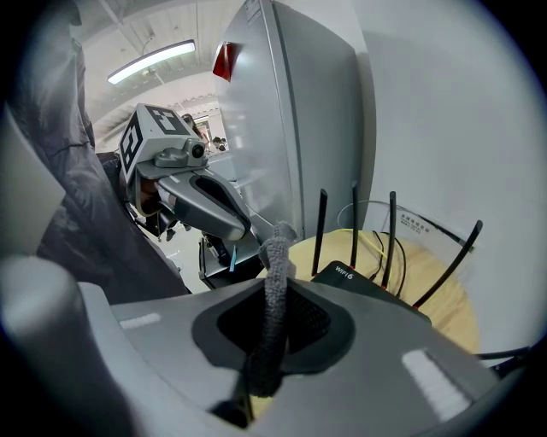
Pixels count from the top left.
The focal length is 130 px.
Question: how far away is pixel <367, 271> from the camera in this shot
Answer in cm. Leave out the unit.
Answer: 27.5

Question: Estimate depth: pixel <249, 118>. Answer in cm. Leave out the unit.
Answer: 38.4

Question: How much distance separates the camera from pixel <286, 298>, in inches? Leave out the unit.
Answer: 3.5

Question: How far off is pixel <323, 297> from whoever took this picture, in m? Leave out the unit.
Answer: 0.069

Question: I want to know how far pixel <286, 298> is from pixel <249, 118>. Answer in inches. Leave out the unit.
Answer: 20.1

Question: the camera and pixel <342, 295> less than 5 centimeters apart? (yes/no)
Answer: No.

